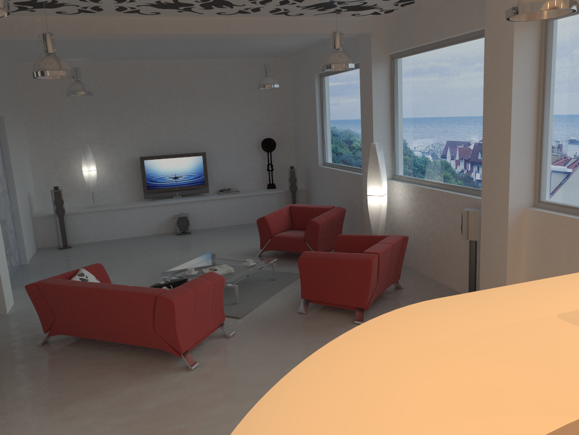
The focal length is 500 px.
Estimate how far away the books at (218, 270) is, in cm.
649.7
